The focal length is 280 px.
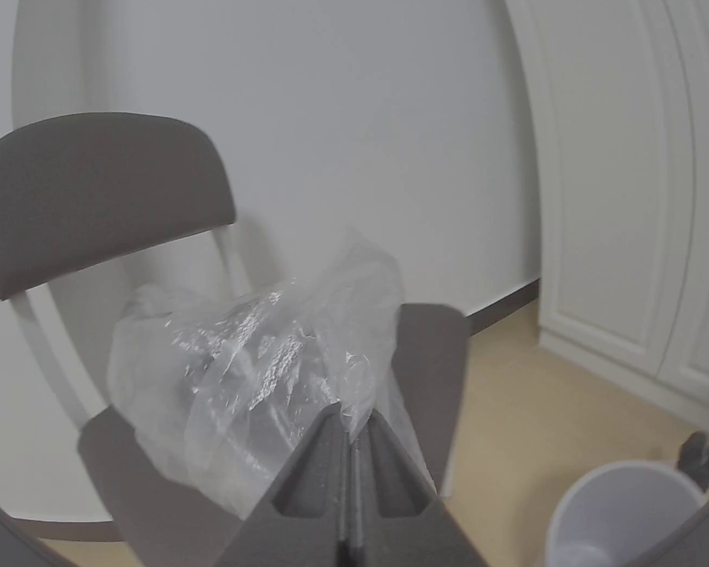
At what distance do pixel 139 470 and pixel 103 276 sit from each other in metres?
0.440

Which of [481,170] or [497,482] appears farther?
[481,170]

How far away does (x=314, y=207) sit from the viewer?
668 millimetres

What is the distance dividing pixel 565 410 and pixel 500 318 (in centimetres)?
48.0

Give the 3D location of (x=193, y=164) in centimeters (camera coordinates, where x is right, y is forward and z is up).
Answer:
(-26.2, 39.4, 19.2)

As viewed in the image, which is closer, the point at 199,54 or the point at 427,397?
the point at 427,397

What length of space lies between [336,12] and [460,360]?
0.834m

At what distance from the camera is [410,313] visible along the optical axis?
1.183 feet

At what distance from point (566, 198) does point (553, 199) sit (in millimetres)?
41

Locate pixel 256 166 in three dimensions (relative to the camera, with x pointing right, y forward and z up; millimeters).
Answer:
(-224, 591, 268)

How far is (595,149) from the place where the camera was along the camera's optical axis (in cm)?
48.5

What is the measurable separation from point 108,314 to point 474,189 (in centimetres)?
101.4

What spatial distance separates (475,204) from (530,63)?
1.463 ft

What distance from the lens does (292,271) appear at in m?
0.690

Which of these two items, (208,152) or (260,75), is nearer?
(208,152)

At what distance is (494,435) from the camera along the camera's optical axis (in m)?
0.603

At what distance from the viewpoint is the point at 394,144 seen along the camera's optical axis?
69.7 cm

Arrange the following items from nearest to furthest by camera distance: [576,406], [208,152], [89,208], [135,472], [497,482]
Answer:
[135,472]
[89,208]
[208,152]
[497,482]
[576,406]

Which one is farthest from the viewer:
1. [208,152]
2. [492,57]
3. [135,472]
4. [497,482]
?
[492,57]

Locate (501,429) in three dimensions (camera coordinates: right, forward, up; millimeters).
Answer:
(364, 612, -366)

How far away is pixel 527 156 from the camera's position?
88.0 cm

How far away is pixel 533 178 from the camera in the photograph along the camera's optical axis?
91.5cm

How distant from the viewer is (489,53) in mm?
711
